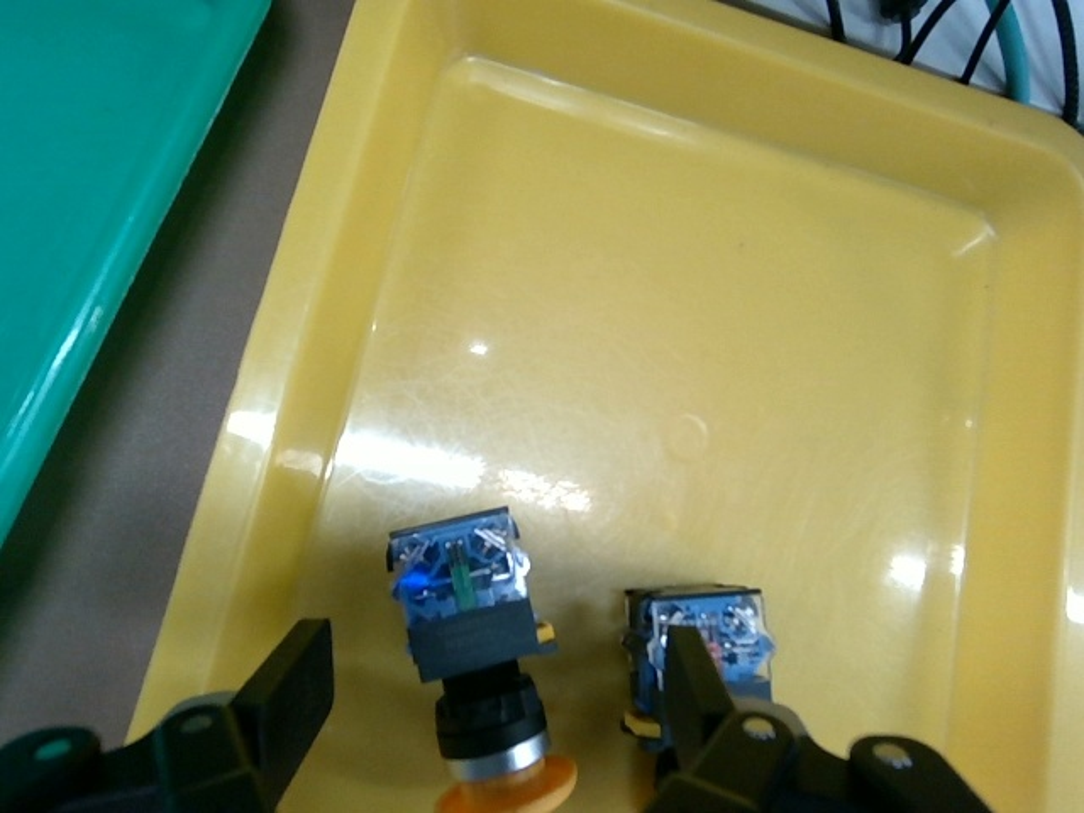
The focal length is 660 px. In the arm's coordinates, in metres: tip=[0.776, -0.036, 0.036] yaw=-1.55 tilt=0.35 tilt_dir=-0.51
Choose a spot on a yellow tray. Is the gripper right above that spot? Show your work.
Yellow tray: at (705, 287)
Where the gripper would land: (500, 643)
Error right in the image ~ 0.074 m
Error up in the image ~ 0.110 m
Image right, in the arm's axes = (cos(yaw), sin(yaw)) = (cos(-1.55), sin(-1.55)) = (0.021, -1.000)
Image up, in the arm's axes = (-sin(yaw), cos(yaw)) = (1.000, 0.021)
Move = error right * image right + error up * image up = 0.074 * (0.021, -1.000) + 0.110 * (1.000, 0.021) = (0.112, -0.072) m
New position = tip + move = (0.776, -0.036) + (0.112, -0.072) = (0.888, -0.108) m
Length of the move = sqrt(0.112**2 + (-0.072)**2) = 0.133 m
Lined up (within 0.02 m)? 0.133 >= 0.02, so no
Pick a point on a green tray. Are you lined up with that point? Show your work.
Green tray: at (114, 85)
Where the gripper would land: (500, 643)
Error right in the image ~ -0.117 m
Error up in the image ~ 0.166 m
Image right, in the arm's axes = (cos(yaw), sin(yaw)) = (cos(-1.55), sin(-1.55)) = (0.021, -1.000)
Image up, in the arm's axes = (-sin(yaw), cos(yaw)) = (1.000, 0.021)
Move = error right * image right + error up * image up = -0.117 * (0.021, -1.000) + 0.166 * (1.000, 0.021) = (0.164, 0.120) m
New position = tip + move = (0.776, -0.036) + (0.164, 0.120) = (0.940, 0.084) m
Length of the move = sqrt(0.164**2 + 0.120**2) = 0.203 m
Lined up (within 0.02 m)? 0.203 >= 0.02, so no
